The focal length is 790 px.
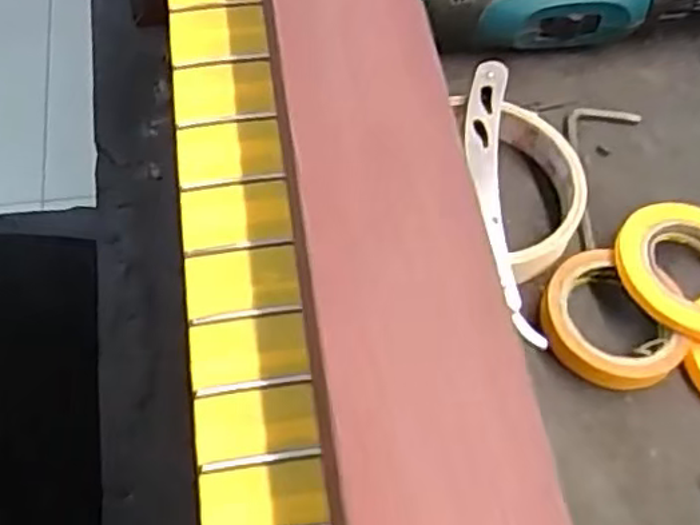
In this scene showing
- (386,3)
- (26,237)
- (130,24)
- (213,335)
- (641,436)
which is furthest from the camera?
(26,237)

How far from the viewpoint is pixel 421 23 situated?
25.0 centimetres

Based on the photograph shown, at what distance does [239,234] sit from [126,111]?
146 millimetres

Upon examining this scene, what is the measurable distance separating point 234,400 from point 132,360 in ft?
0.287

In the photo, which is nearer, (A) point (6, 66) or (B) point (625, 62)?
(B) point (625, 62)

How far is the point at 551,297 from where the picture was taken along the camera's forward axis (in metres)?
0.302

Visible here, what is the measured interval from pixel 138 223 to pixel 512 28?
0.619 ft

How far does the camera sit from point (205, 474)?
0.206 m

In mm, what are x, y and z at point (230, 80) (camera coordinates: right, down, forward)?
(-42, -64, 274)

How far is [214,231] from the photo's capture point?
0.241 m

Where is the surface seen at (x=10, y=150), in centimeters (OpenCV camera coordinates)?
(-70.2, -23.1, 157.7)

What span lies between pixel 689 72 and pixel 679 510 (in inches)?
8.36

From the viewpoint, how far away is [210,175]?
25.1 cm

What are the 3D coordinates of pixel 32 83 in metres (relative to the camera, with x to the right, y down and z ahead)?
(-0.637, -0.359, 1.529)

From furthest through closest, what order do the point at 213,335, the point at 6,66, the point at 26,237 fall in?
the point at 6,66
the point at 26,237
the point at 213,335

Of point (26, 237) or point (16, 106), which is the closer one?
point (26, 237)

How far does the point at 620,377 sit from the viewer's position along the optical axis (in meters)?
0.290

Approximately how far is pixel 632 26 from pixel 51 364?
37.6cm

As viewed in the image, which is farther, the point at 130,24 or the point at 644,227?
the point at 130,24

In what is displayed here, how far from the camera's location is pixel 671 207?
32.1cm

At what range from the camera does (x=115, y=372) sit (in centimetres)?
28.6

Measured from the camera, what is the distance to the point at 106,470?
0.272 meters

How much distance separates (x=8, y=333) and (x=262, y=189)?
0.301 meters
